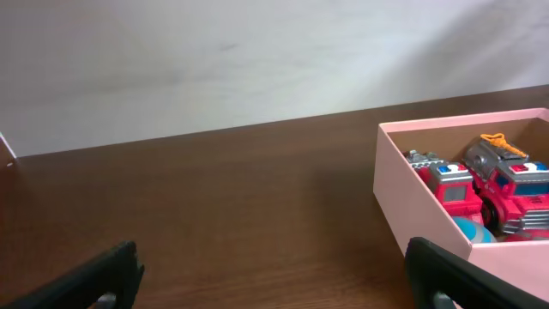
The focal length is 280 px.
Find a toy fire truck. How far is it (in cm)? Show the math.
Pixel: (447, 177)
Opposite edges: (428, 153), (482, 222)
Size in pixels = √((482 − 428)² + (222 − 153)²) = 88 px
Real size ≈ 9.3 cm
Distance from the camera = focal length × real size ÷ size in pixels = 280 × 9.3 ÷ 88 = 29.6 cm
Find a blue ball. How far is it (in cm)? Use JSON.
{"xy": [479, 235], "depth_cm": 25.6}
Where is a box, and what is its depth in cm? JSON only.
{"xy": [515, 261], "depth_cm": 17.3}
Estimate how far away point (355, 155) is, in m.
0.47
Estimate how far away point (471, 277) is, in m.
0.07
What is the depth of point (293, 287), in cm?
27.0
